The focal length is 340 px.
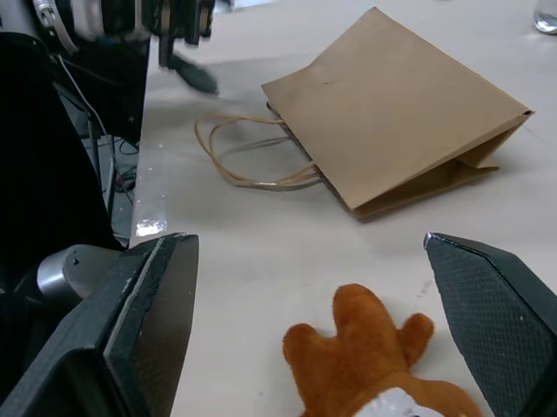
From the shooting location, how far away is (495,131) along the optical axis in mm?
234

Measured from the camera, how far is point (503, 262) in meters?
0.073

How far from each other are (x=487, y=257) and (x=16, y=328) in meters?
0.381

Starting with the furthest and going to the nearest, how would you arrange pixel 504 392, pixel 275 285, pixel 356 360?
pixel 275 285, pixel 356 360, pixel 504 392

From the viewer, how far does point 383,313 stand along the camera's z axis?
173mm

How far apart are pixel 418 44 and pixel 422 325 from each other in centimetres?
25.6

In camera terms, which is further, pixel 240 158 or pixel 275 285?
pixel 240 158

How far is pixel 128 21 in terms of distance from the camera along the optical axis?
27.7 centimetres

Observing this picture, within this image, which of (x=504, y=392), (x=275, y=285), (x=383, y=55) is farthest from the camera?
(x=383, y=55)

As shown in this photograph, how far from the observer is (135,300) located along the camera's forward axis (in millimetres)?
63

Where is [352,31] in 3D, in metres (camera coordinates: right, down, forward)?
(0.080, -0.185, 0.354)

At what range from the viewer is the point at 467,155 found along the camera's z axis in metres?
0.267

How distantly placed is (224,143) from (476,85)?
0.226 meters

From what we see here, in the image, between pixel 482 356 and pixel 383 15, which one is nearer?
pixel 482 356

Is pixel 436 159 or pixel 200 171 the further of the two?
pixel 200 171

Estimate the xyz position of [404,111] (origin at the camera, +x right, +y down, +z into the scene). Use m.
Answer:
(0.104, -0.079, 0.275)

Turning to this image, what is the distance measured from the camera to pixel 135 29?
284 millimetres

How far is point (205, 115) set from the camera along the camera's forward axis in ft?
1.271

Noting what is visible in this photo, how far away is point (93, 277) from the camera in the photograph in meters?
0.408

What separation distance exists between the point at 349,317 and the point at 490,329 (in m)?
0.104

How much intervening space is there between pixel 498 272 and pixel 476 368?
25mm

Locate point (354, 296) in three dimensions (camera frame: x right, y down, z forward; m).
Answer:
(0.042, 0.046, 0.180)
